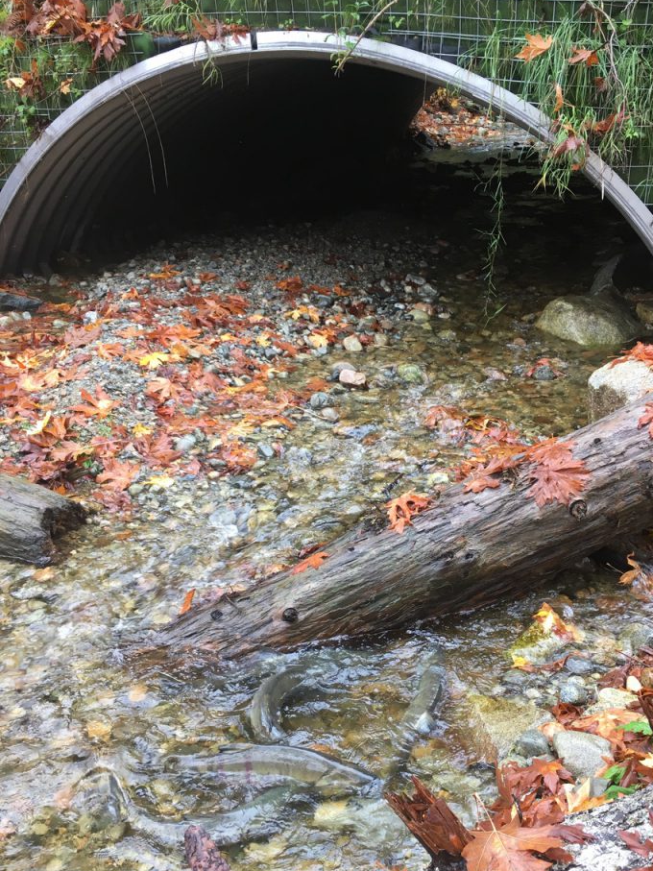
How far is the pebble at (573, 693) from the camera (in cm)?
355.1
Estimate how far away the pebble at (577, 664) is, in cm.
373.2
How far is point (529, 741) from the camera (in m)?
3.209
